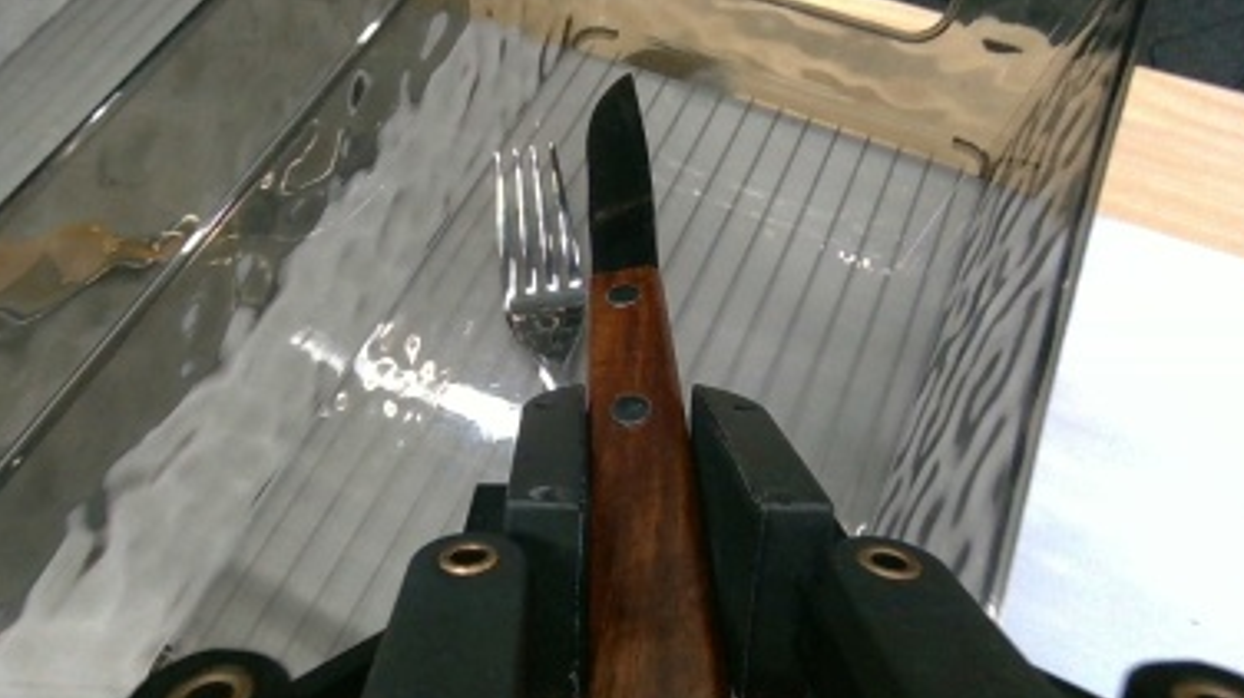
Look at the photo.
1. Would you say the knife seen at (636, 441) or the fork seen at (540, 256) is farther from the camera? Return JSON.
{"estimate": "fork"}
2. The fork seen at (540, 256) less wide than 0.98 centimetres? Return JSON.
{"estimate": false}
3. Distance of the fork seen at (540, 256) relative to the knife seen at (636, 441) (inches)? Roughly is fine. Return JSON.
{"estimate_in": 5}
